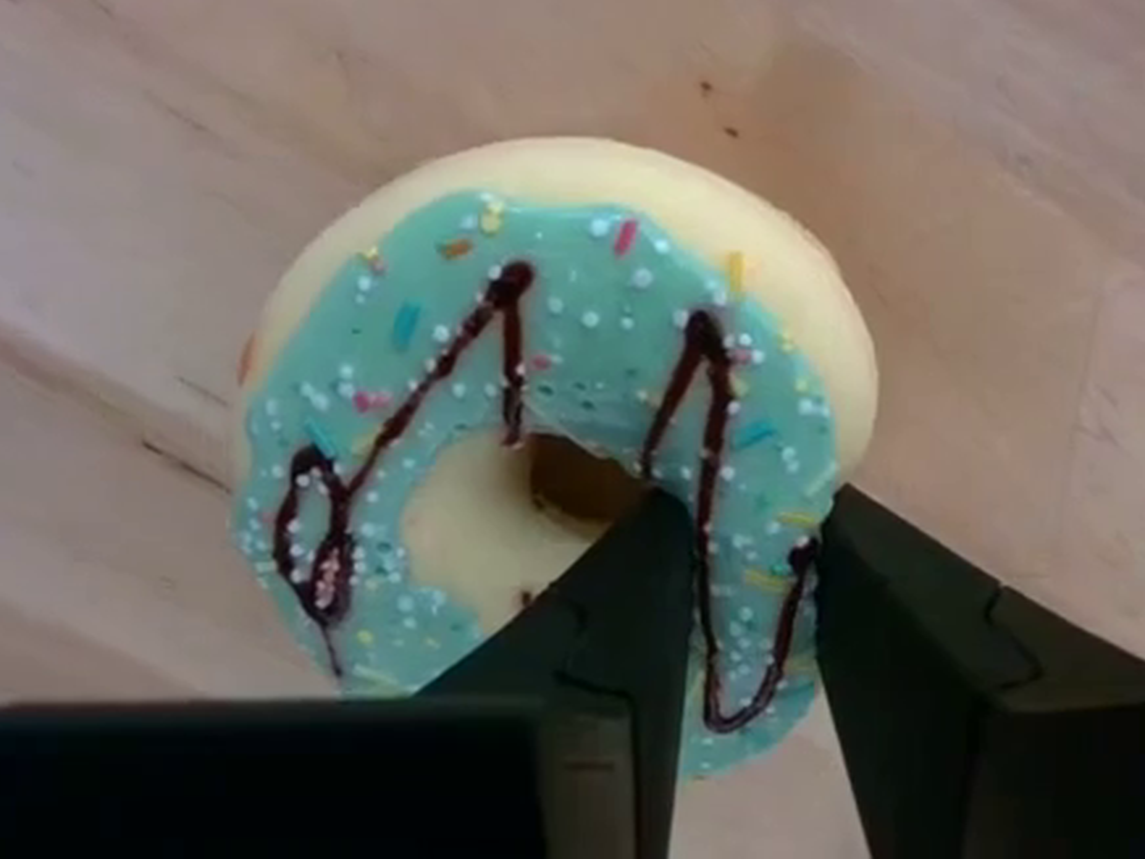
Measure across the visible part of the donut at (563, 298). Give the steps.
Real span ≈ 6.7 cm
Edge pixels: (240, 362), (831, 500)
Span in pixels = √((831 − 240)² + (500 − 362)²) = 607 px
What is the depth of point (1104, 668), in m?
0.061
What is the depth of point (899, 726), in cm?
7.4
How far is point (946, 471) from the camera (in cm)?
12.5
